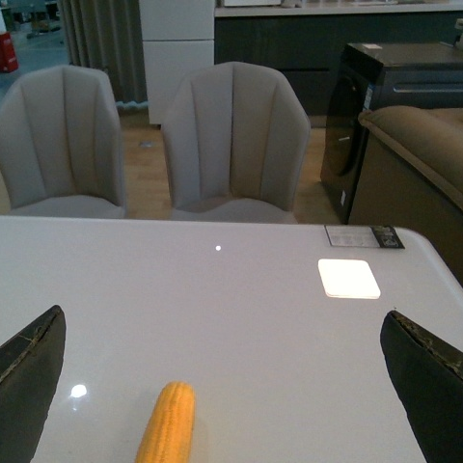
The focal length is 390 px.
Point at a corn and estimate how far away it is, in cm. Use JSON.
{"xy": [169, 428], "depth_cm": 36.8}
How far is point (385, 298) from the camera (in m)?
0.616
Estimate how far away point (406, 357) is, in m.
0.089
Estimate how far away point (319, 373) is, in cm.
49.0
